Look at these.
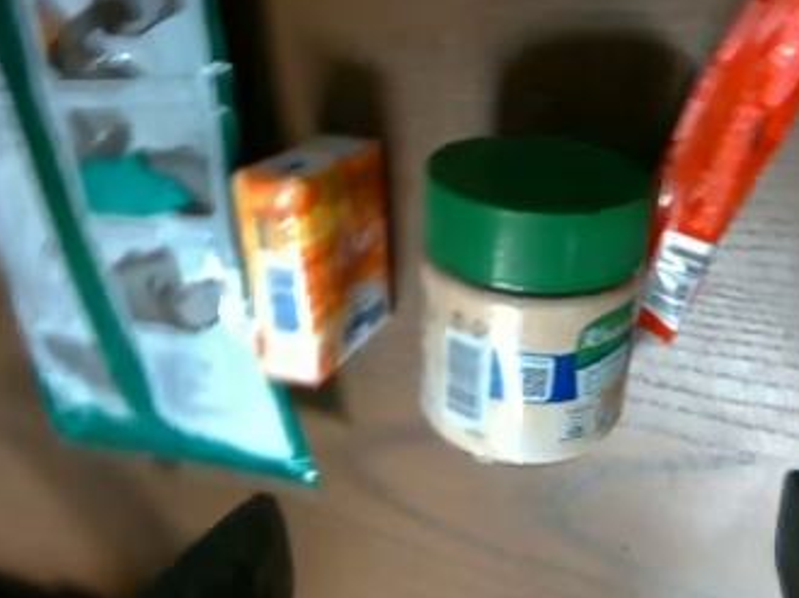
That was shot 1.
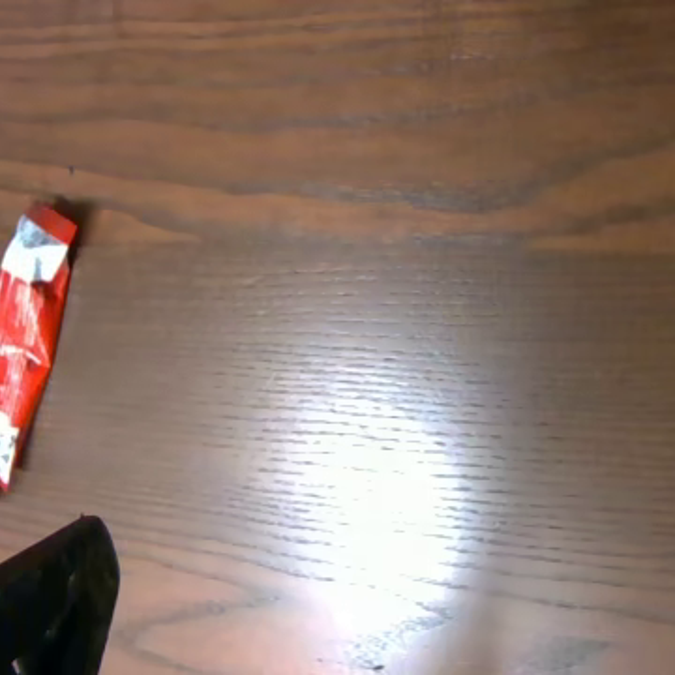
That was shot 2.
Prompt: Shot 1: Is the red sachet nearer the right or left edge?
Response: right

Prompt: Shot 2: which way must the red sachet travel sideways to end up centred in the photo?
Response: right

